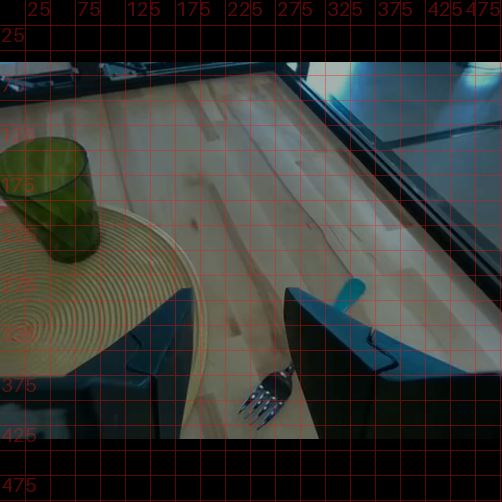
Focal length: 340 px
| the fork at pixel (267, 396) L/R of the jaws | Right |
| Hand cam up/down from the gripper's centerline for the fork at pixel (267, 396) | Down |
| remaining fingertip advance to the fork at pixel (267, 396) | 14 cm |
